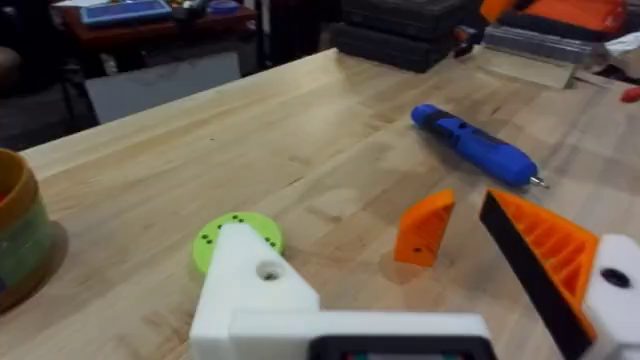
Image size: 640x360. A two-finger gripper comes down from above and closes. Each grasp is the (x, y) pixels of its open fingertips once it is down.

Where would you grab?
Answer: [[397, 222], [455, 211]]

